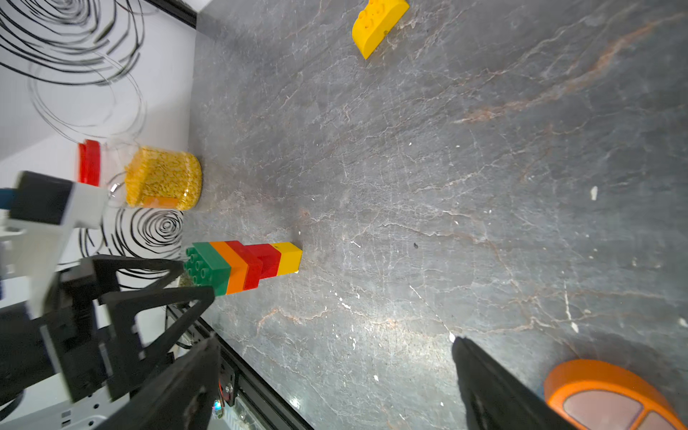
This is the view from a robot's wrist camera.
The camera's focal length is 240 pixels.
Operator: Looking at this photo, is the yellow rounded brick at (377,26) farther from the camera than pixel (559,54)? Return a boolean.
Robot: True
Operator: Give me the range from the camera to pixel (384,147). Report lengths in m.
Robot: Around 0.271 m
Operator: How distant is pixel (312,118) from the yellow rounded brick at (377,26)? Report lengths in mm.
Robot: Around 132 mm
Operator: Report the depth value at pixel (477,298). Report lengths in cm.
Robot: Around 21.0 cm
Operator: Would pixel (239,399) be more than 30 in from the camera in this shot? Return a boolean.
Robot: False
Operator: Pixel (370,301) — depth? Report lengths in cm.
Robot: Around 27.8 cm
